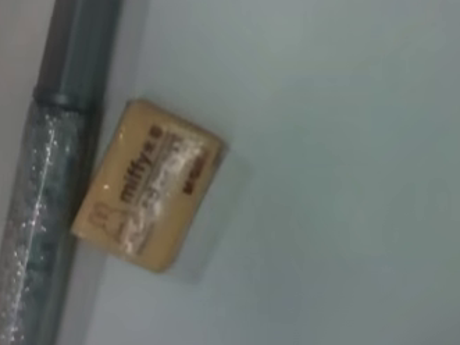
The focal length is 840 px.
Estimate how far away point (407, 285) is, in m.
0.188
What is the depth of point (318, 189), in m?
0.188
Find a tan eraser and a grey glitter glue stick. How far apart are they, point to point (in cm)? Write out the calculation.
Tan eraser: at (148, 189), depth: about 17.9 cm
Grey glitter glue stick: at (54, 162), depth: about 18.1 cm
Gap across the image: about 2.1 cm
Depth gap = 18.1 - 17.9 = 0.2 cm
Straight-line distance = sqrt(gap across the image^2 + depth gap^2) = sqrt(2.1^2 + 0.2^2) = 2.1 cm
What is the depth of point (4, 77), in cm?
19.3
